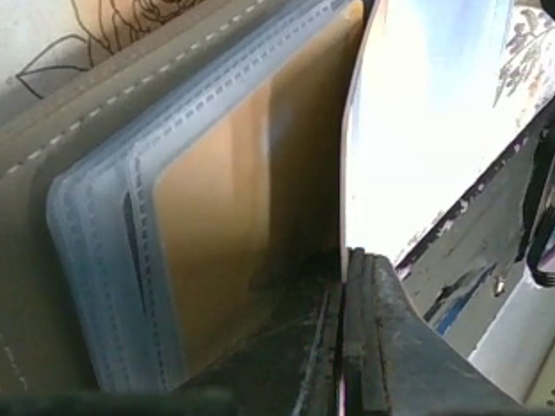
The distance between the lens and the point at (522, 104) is 29.9 cm.
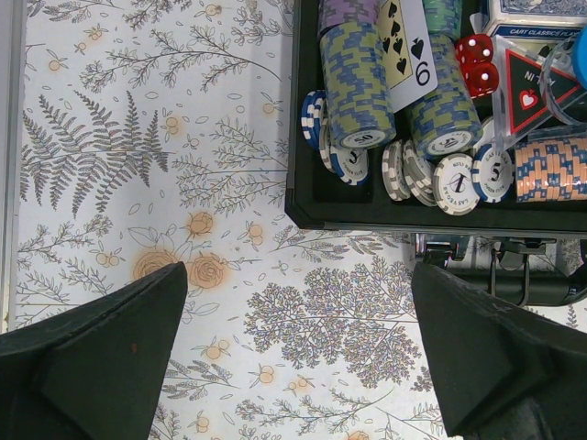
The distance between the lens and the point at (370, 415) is 31.8 cm.
